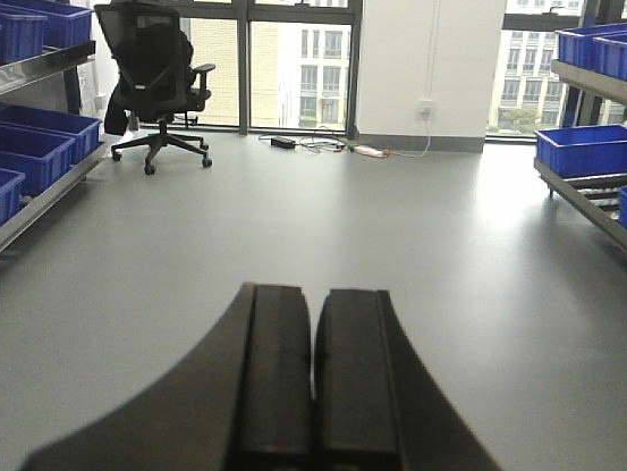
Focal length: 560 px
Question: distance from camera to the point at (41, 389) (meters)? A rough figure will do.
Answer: 1.52 m

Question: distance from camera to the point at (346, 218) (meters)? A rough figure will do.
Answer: 2.73 m

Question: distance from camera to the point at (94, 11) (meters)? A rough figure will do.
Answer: 3.02 m

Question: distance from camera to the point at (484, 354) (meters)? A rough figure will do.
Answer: 1.77 m

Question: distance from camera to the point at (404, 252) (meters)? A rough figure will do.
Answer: 2.42 m

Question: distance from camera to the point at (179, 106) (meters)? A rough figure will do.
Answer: 3.21 m

